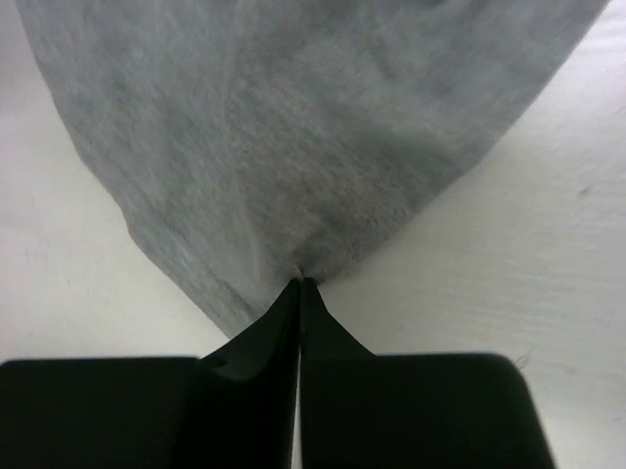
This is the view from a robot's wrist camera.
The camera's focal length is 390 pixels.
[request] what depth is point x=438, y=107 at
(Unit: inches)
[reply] About 4.6 in.
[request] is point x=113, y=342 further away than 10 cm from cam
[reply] Yes.
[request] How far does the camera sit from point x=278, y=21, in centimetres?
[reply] About 12.5 cm.
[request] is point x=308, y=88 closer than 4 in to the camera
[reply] No.
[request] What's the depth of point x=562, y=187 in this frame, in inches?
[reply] About 4.4 in.
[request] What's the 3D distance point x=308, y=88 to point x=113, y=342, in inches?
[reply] About 6.7 in.
